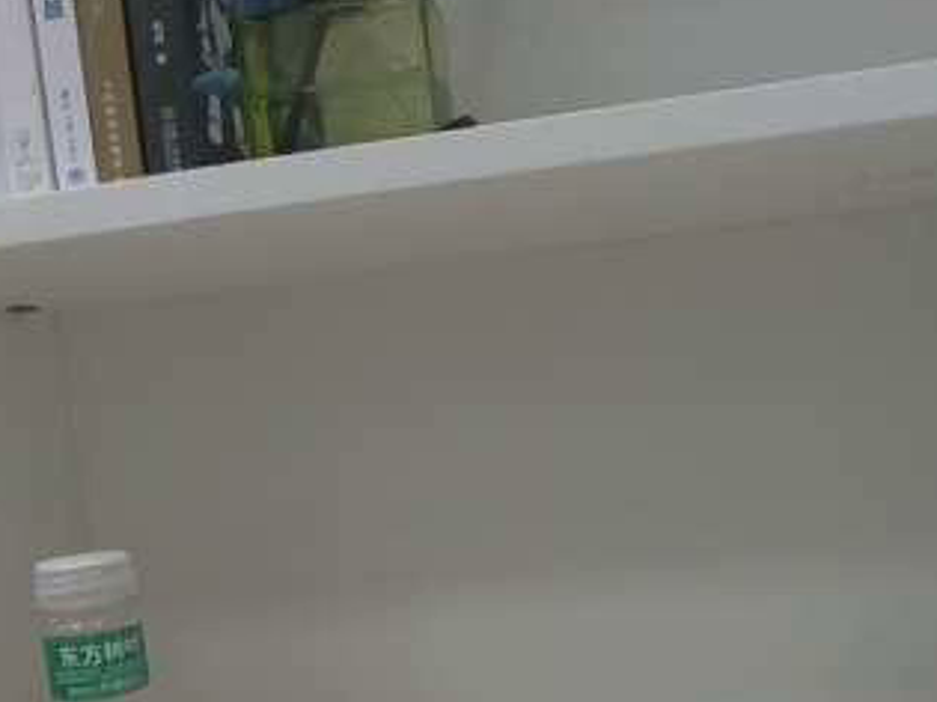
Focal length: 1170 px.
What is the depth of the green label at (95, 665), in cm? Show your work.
Physical size ≈ 3.8 cm
Edge pixels: (50, 672), (144, 658)
Size in the image = √((144 - 50)² + (672 - 658)²) = 95 px
Depth = focal length × physical size / size in the image = 1170 × 3.8 / 95 = 46.8 cm
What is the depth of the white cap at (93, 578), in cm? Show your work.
Physical size ≈ 4.1 cm
Edge pixels: (33, 585), (134, 574)
Size in the image = √((134 - 33)² + (585 - 574)²) = 102 px
Depth = focal length × physical size / size in the image = 1170 × 4.1 / 102 = 47.0 cm
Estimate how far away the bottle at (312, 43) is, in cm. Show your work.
Physical size ≈ 9.2 cm
Edge pixels: (241, 54), (441, 25)
Size in the image = √((441 - 241)² + (54 - 25)²) = 202 px
Depth = focal length × physical size / size in the image = 1170 × 9.2 / 202 = 53.3 cm
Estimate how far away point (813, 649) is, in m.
0.642
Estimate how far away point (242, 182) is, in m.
0.422
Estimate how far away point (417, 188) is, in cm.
42.1
